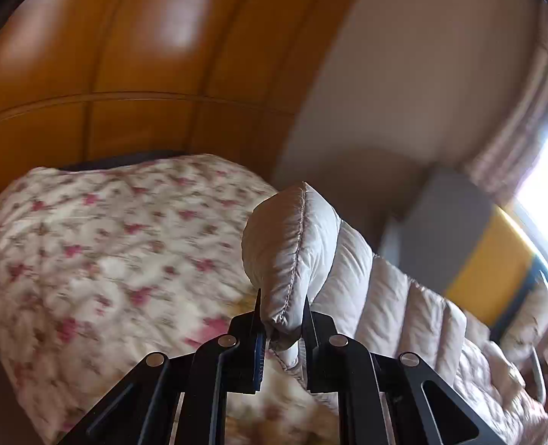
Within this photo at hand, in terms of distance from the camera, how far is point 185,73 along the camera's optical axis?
0.615 m

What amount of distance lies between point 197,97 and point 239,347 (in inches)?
33.69

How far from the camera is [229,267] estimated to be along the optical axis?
339 millimetres

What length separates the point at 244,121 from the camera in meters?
1.012

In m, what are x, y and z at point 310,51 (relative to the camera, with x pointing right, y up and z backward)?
(0.183, 0.936, -1.020)

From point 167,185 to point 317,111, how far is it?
116.9 centimetres

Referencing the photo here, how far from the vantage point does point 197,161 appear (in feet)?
1.849

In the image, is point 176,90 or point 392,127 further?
point 392,127

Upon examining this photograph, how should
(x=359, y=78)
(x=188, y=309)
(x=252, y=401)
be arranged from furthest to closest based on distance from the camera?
(x=359, y=78)
(x=188, y=309)
(x=252, y=401)

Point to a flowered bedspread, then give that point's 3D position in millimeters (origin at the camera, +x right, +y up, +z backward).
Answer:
(111, 259), at (-220, -45, -258)

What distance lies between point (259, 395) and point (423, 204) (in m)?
1.025

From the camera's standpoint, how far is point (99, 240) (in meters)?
0.272

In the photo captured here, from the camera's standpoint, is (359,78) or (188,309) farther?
(359,78)

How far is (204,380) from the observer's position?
51 millimetres

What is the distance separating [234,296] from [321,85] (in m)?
1.394

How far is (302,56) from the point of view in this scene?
99.9 centimetres

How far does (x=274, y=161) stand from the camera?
4.900 feet

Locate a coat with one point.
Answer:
(415, 308)

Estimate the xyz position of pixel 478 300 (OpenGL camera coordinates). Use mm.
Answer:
(1002, -362, -771)
